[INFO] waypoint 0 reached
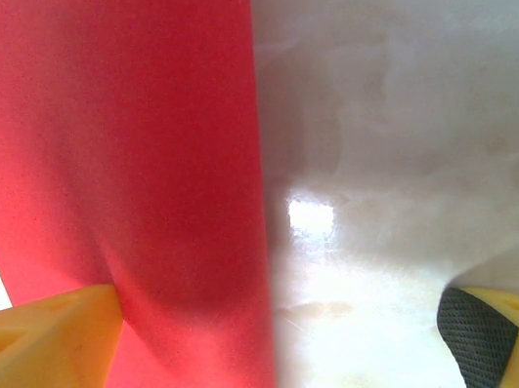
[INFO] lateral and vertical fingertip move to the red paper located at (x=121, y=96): 3 centimetres to the left and 5 centimetres up
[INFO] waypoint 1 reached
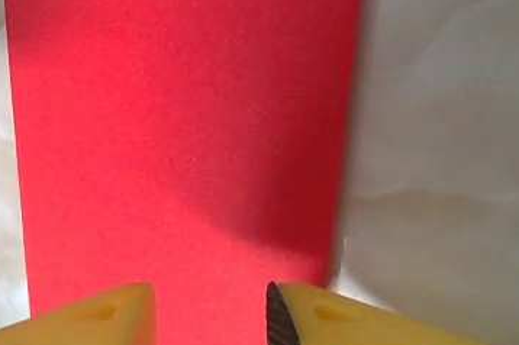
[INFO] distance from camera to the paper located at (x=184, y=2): 11 centimetres
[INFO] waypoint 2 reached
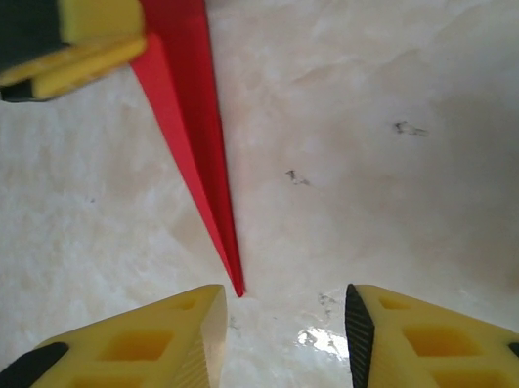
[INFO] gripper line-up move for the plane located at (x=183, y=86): 6 centimetres to the left and 2 centimetres up
